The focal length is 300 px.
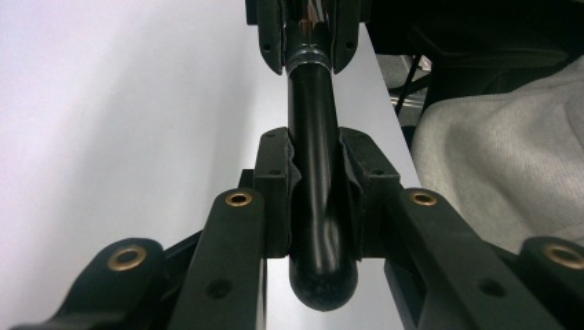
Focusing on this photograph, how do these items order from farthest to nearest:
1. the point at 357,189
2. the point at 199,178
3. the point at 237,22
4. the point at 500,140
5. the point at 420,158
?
the point at 237,22, the point at 420,158, the point at 500,140, the point at 199,178, the point at 357,189

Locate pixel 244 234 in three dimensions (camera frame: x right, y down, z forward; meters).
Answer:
(-0.010, 0.015, 0.064)

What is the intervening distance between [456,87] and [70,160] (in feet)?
1.39

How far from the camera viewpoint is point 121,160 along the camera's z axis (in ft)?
0.65

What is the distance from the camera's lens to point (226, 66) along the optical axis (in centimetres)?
27.8

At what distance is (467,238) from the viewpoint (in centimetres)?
6.2

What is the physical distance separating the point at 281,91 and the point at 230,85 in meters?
0.04

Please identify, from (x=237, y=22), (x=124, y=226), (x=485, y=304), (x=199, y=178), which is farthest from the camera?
(x=237, y=22)

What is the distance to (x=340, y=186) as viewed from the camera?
3.58 inches

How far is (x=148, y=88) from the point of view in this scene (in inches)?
9.56

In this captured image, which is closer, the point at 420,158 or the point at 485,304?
the point at 485,304

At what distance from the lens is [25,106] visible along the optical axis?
21.1 centimetres

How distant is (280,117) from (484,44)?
0.908 ft

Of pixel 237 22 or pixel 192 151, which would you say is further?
pixel 237 22

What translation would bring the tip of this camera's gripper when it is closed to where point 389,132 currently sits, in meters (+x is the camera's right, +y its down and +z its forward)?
(0.074, -0.030, 0.147)

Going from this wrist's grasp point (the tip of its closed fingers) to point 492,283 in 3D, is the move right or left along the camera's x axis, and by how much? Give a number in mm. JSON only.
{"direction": "right", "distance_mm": 25}

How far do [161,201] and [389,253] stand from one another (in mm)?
150

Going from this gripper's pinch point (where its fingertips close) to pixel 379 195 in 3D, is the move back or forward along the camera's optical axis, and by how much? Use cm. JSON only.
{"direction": "back", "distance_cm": 3.2}

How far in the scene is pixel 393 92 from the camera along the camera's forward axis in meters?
1.25

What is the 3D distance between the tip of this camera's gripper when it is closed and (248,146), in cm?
12.0

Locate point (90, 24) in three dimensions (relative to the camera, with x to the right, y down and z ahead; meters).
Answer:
(-0.194, -0.136, 0.285)

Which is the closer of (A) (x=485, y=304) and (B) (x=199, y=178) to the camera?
(A) (x=485, y=304)

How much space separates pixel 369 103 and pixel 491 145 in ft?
0.35

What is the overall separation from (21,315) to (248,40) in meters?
0.28

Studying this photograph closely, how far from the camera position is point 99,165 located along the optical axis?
19.2cm

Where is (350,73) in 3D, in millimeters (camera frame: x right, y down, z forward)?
(59, -93, 304)

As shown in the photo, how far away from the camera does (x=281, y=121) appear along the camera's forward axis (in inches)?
9.63
